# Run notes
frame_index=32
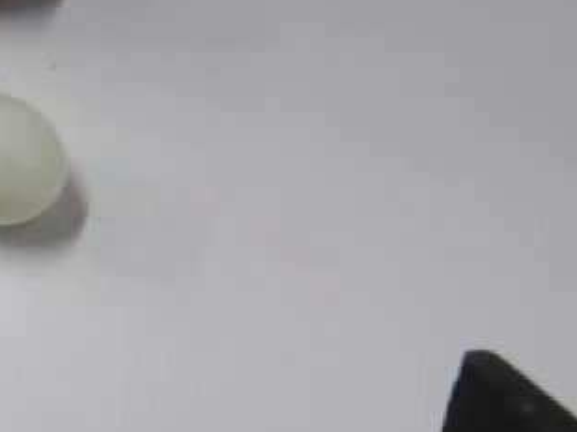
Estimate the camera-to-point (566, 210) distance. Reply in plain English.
That's 35.3 centimeters.
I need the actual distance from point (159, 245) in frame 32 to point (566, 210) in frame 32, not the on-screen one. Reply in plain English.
Roughly 15.3 centimeters.
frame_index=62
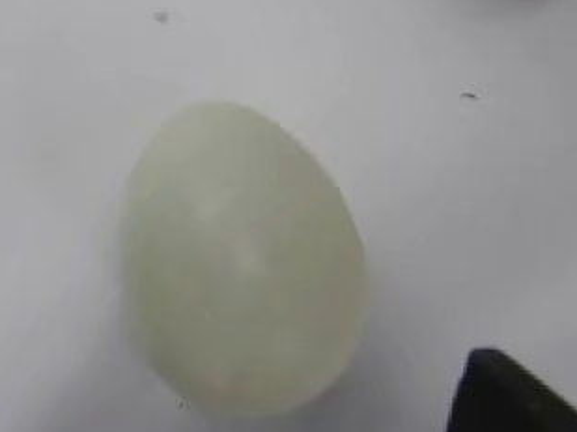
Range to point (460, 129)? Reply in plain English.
Approximately 17.9 centimeters.
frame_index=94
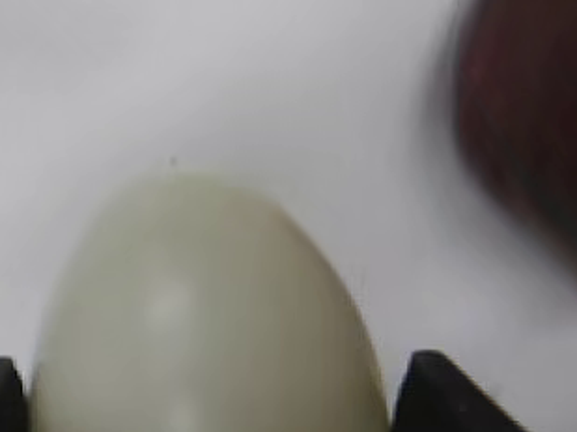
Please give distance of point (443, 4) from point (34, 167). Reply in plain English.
Roughly 9.6 centimeters.
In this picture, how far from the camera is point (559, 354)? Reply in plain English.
Maybe 21.5 centimeters.
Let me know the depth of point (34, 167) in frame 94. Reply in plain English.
Roughly 20.5 centimeters.
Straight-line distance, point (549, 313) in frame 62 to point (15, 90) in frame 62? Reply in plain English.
It comes to 11.4 centimeters.
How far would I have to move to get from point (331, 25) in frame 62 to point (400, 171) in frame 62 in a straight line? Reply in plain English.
About 3.1 centimeters apart.
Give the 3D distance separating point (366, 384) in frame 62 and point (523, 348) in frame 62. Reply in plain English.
About 3.2 centimeters.
